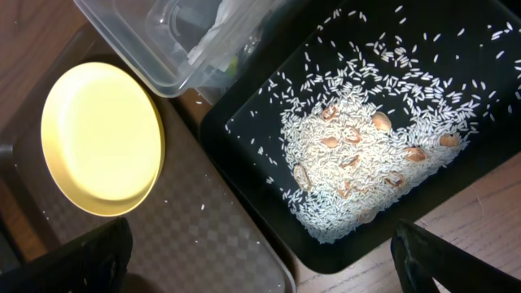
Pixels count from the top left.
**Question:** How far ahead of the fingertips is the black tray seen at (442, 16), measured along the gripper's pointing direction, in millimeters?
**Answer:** Approximately 169 mm.

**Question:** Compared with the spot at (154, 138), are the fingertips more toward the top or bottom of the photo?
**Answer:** The fingertips are closer to the bottom edge than the spot at (154, 138).

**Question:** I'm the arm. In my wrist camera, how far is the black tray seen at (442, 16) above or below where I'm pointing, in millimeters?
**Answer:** You need 78 mm up.

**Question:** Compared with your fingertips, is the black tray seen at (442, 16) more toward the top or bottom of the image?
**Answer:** The black tray seen at (442, 16) is closer to the top edge than the fingertips.

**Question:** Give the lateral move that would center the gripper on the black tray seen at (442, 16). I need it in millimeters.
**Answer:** It comes to 150 mm to the right.

